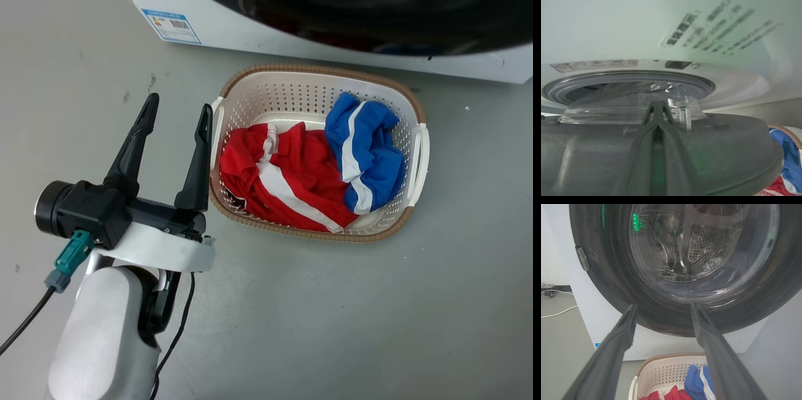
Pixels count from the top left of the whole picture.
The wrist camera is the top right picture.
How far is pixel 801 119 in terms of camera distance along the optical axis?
17.41 inches

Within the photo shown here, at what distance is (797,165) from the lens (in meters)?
0.35

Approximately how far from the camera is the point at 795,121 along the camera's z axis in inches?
17.95

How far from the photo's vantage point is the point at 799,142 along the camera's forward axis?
1.084ft

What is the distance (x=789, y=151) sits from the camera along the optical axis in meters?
0.39

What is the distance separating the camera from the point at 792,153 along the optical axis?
1.250ft

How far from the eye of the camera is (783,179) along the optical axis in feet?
1.24

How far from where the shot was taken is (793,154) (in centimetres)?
37.7

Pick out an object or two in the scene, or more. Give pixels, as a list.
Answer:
- washing machine door (564, 152)
